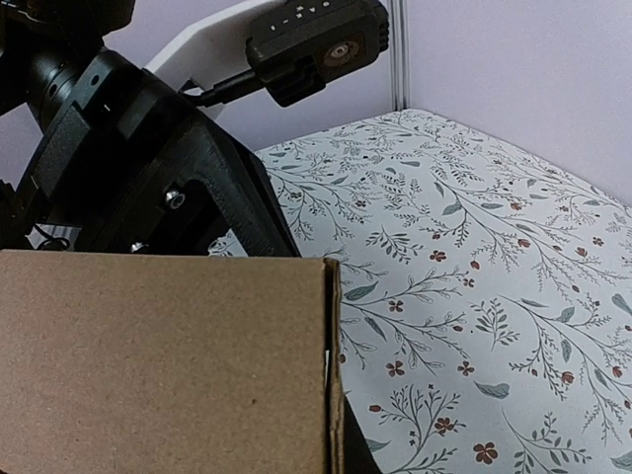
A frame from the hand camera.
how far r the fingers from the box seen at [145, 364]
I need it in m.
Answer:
The box seen at [145, 364] is 0.058 m away.
